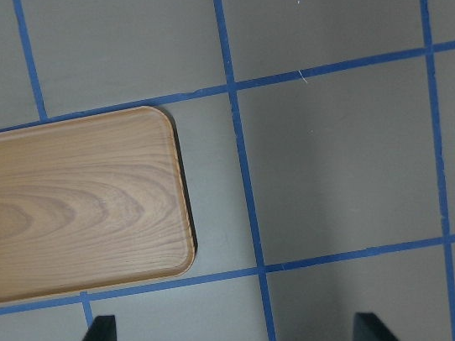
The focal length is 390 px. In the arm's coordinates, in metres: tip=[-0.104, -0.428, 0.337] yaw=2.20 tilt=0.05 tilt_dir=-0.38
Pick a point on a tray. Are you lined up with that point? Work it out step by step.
Tray: at (68, 206)
Going straight down, the gripper lands at: (223, 193)
Offset right in the image ≈ -0.202 m
Offset up in the image ≈ -0.016 m
Image right, in the arm's axes = (cos(yaw), sin(yaw)) = (cos(2.20), sin(2.20)) = (-0.589, 0.808)
Image up, in the arm's axes = (-sin(yaw), cos(yaw)) = (-0.808, -0.589)
Move = offset right * image right + offset up * image up = -0.202 * (-0.589, 0.808) + (-0.016) * (-0.808, -0.589) = (0.132, -0.154) m
New position = tip + move = (-0.104, -0.428) + (0.132, -0.154) = (0.028, -0.582) m
Distance to move = sqrt(0.132^2 + (-0.154)^2) = 0.203 m
Lined up (within 0.02 m)? 0.203 >= 0.02, so no
